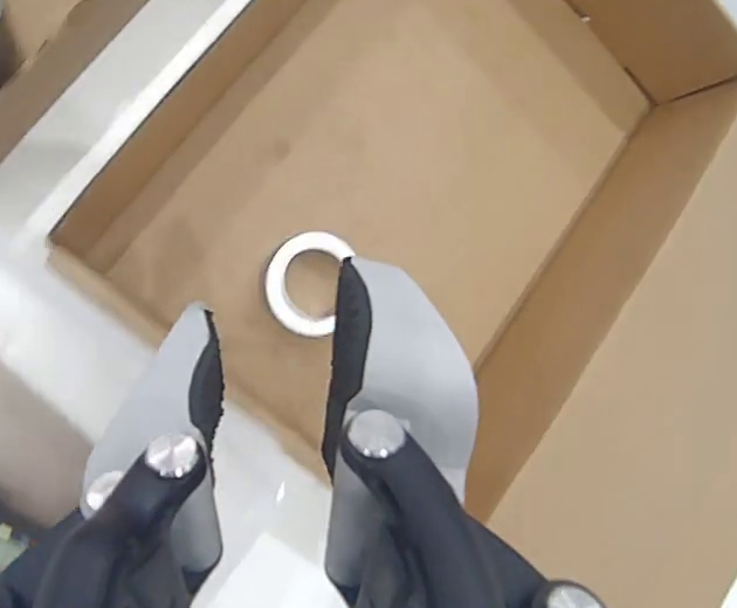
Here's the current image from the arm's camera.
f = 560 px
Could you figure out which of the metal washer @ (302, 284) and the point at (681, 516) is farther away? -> point at (681, 516)
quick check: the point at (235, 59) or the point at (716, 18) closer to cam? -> point at (235, 59)
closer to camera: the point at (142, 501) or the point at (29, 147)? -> point at (142, 501)
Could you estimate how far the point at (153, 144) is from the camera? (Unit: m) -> 0.222
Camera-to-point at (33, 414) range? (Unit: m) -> 0.226
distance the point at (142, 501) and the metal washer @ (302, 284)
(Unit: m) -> 0.212
